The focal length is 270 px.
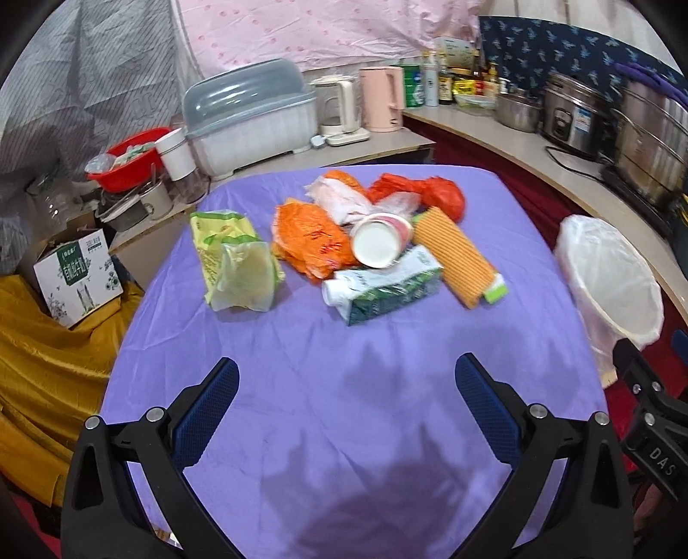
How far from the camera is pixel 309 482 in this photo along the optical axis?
18.2 centimetres

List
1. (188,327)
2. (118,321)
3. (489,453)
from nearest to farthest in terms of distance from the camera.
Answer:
(489,453), (188,327), (118,321)

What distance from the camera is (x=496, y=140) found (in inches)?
22.85

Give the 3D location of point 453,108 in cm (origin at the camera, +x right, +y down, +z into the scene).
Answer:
(43.3, -68.5, 83.8)

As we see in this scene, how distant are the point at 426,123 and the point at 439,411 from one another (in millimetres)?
869

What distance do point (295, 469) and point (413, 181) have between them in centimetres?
40.1

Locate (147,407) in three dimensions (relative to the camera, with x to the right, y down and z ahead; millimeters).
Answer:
(-243, 158, 229)

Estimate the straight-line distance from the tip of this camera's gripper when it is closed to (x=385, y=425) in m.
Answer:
0.134

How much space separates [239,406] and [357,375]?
0.415 ft

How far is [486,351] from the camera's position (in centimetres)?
24.9

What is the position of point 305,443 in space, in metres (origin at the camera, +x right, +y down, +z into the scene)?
(-0.037, 0.151, 0.207)

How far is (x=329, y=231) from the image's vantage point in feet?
1.152

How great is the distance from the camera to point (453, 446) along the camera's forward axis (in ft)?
0.626

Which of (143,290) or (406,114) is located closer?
(143,290)

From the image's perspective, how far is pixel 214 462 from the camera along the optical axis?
19.2 centimetres

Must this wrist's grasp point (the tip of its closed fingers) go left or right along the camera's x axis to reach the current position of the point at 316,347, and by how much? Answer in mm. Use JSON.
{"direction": "left", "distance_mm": 30}

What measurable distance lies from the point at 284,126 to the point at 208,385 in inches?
29.14

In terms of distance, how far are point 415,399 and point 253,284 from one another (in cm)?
20.7

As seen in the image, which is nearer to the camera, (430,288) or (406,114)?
(430,288)

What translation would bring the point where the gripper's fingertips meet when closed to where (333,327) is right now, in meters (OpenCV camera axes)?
(-0.012, 0.018, 0.158)

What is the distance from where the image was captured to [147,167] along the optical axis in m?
0.509

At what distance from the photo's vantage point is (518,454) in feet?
0.172

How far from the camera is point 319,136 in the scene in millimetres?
718

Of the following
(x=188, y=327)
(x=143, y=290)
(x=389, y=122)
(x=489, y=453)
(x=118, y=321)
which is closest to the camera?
(x=489, y=453)

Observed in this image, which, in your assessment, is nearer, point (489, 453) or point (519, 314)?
point (489, 453)

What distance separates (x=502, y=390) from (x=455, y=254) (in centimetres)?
24.4

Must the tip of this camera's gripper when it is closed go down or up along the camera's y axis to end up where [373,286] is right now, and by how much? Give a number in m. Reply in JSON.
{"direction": "up", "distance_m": 0.027}
